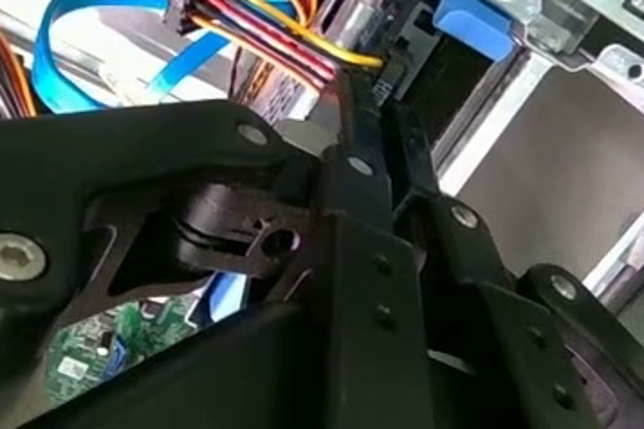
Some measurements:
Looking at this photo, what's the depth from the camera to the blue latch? 5.7 inches.
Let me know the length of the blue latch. 0.7 inches.
